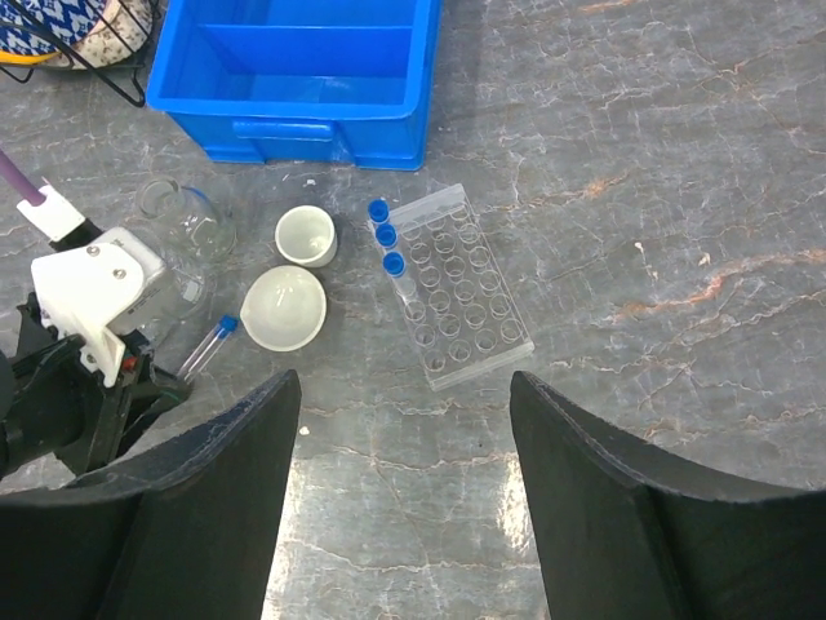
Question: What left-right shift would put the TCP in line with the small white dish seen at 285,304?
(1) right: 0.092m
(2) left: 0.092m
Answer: 2

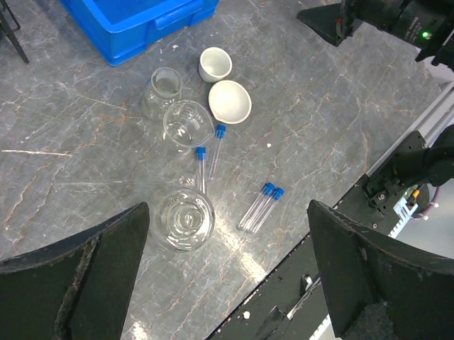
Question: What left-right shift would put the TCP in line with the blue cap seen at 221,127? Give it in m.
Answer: Left: 0.011m

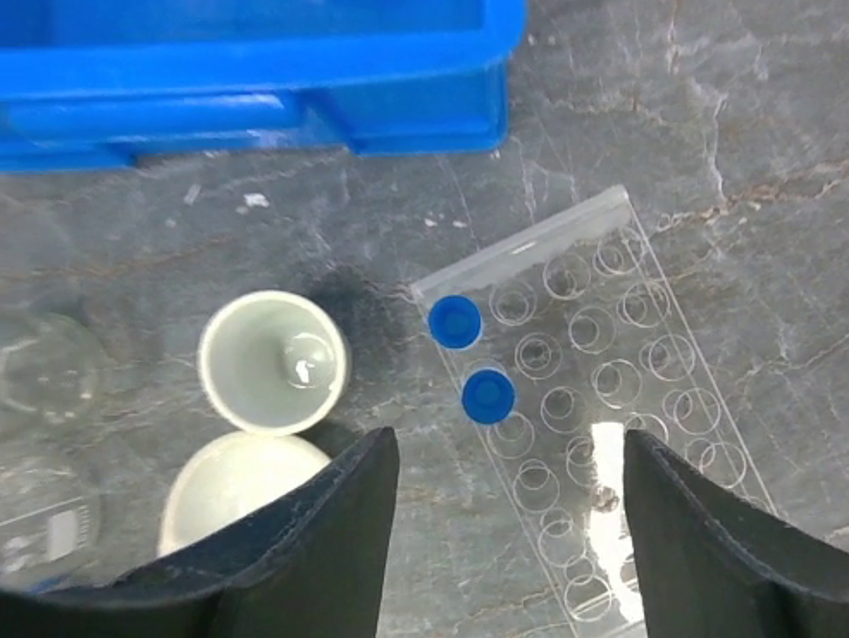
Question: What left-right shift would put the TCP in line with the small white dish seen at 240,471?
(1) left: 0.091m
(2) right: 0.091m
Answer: 1

